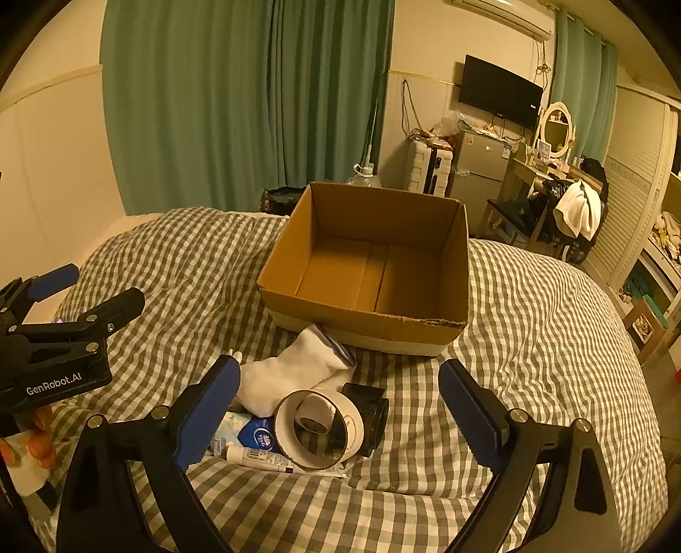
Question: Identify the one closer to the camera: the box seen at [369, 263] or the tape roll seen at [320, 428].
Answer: the tape roll

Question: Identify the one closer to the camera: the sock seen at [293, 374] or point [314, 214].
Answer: the sock seen at [293, 374]

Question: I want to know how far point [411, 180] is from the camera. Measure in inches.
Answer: 65.4in

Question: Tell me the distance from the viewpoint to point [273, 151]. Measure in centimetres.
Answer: 196.7cm

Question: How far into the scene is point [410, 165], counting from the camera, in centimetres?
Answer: 168.1cm

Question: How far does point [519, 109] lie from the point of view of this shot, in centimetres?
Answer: 139.3cm

